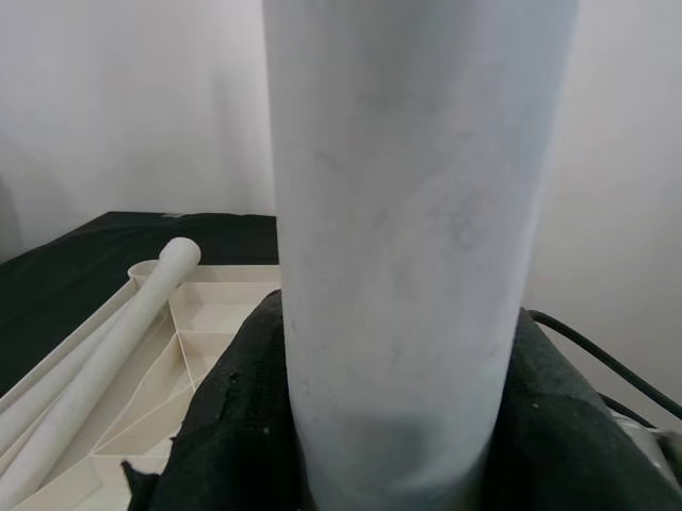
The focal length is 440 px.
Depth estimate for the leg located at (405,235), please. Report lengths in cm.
around 5.6cm
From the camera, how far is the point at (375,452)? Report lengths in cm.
around 5.7cm
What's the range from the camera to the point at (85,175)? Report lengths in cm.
around 82.4cm
